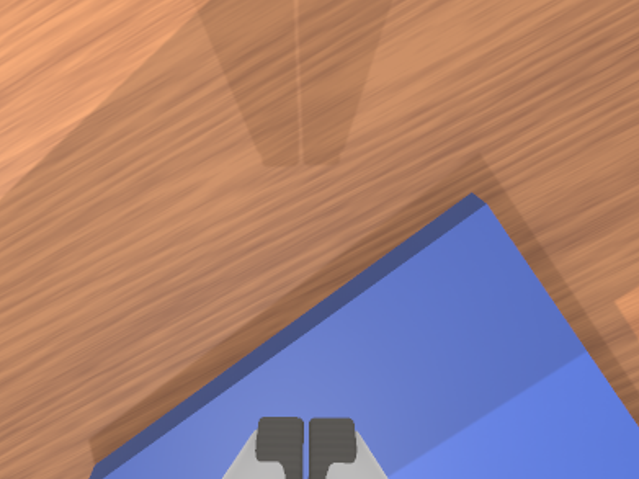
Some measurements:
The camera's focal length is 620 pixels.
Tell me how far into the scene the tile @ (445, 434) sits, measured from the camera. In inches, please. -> Its depth is about 5.4 inches.
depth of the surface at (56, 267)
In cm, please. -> About 13.1 centimetres from the camera.
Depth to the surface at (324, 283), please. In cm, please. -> Approximately 13.6 centimetres.
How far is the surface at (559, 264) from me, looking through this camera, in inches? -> Its depth is about 5.4 inches.
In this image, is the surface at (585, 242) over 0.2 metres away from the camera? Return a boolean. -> False
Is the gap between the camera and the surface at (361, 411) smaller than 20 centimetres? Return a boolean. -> True
